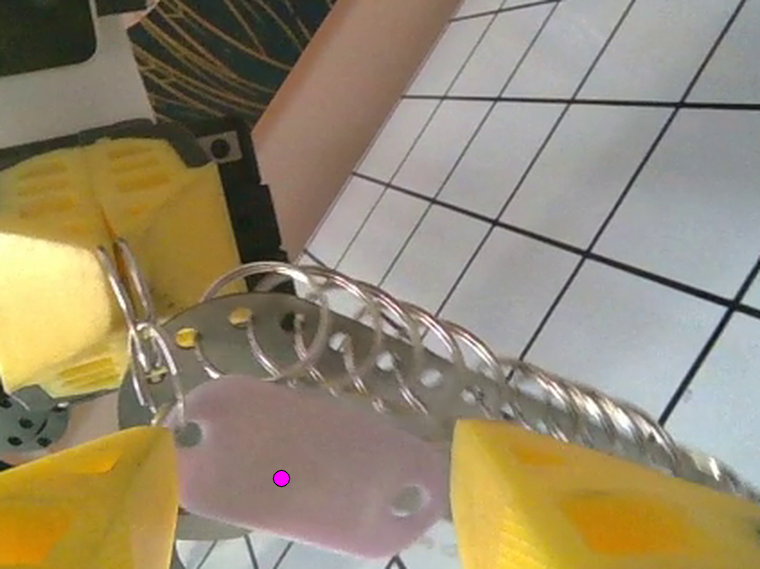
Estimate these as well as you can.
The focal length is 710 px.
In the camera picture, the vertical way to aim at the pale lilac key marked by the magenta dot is down.
